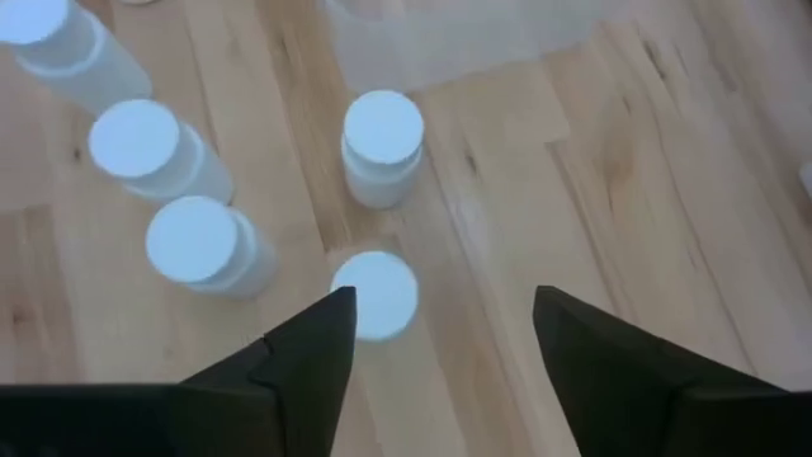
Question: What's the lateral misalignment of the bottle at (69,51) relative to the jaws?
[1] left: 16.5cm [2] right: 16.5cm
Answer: 1

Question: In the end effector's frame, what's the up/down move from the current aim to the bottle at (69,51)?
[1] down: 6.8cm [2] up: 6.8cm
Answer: 2

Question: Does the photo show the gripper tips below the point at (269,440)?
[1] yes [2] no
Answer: 2

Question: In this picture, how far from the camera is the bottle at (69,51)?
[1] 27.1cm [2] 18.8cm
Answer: 2

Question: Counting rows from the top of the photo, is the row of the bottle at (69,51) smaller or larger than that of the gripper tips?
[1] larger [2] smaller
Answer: 2

